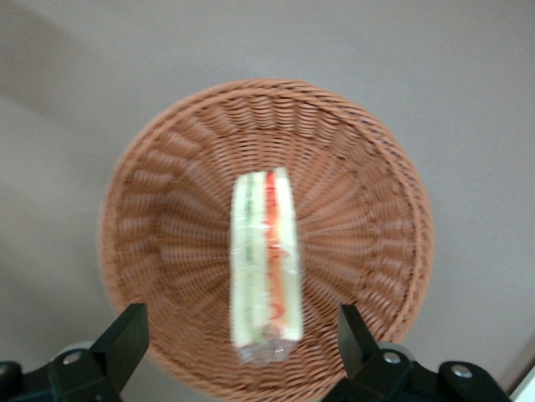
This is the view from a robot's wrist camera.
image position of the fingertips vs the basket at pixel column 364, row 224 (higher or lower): lower
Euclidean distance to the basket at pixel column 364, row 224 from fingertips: 19.2 cm
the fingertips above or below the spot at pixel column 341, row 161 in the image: below
